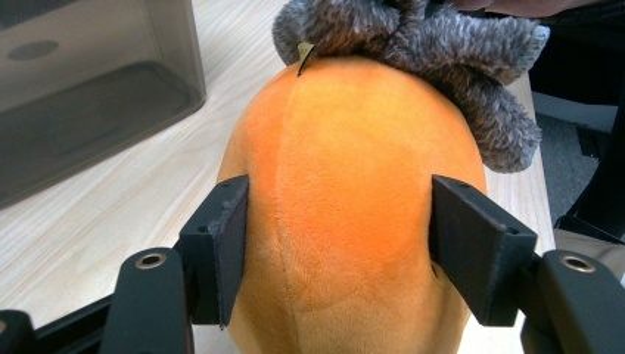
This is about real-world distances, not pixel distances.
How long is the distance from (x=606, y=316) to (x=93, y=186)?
0.260m

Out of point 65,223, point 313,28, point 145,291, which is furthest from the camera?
point 65,223

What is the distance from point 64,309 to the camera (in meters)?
0.164

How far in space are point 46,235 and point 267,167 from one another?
18.7 cm

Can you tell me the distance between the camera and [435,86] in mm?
112

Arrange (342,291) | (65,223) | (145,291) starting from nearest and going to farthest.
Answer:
(145,291)
(342,291)
(65,223)

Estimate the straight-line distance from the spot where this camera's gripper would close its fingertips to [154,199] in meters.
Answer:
0.151

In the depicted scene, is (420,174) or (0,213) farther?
(0,213)

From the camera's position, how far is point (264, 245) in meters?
0.082

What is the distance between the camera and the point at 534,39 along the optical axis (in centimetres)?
10.7

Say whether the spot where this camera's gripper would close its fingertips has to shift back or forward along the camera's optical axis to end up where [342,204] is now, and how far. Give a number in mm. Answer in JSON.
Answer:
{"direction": "back", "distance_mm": 30}

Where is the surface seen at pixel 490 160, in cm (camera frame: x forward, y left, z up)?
(11.8, -6.6, 0.6)

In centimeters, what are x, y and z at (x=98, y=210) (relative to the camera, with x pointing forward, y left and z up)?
(20.6, 13.9, -2.1)

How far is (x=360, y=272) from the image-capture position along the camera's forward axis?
0.261 feet

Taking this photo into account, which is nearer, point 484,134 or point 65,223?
point 484,134

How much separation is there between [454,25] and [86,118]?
0.285 m

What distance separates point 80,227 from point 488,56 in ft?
0.768

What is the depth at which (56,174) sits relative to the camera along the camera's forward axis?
0.708 ft

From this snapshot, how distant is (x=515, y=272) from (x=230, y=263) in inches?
2.41

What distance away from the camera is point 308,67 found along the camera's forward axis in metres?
0.104

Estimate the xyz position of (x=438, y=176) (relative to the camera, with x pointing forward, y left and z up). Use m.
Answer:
(0.092, -0.036, 0.000)

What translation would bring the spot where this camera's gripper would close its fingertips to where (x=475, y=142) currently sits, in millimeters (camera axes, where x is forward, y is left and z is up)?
(1, -49, 20)

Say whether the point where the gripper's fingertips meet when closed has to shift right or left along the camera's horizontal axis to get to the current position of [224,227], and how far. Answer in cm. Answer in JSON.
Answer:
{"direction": "left", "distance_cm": 2.8}

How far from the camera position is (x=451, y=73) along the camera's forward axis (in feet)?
0.354

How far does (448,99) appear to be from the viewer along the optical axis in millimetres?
113

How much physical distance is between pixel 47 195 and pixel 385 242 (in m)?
0.238

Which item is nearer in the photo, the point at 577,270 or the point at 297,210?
the point at 577,270
